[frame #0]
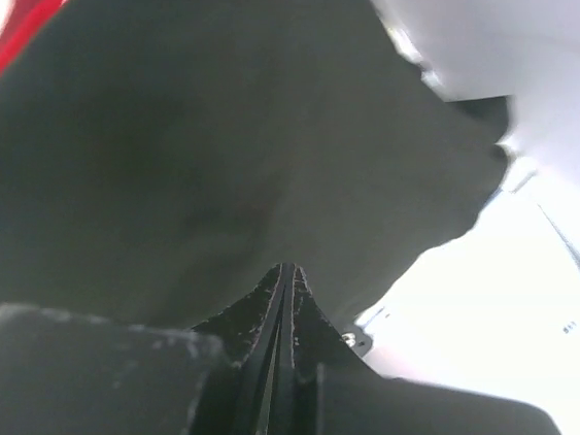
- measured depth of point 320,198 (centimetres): 35
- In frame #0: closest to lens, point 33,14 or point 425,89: point 33,14
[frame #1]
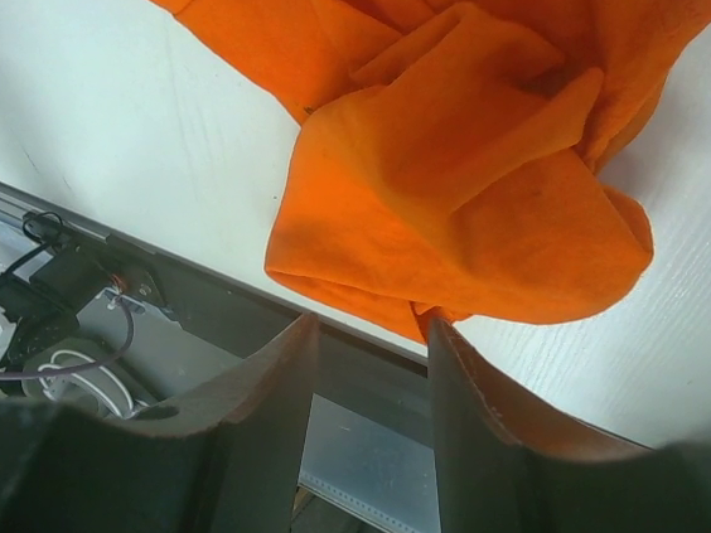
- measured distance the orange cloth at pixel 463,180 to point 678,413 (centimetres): 28
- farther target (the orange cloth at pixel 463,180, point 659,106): point 659,106
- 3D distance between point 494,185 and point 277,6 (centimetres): 12
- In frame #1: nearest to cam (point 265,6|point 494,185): point 494,185
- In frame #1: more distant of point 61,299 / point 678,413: point 61,299
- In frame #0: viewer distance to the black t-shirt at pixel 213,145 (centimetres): 29
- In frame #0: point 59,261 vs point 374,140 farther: point 374,140
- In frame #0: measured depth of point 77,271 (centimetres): 26
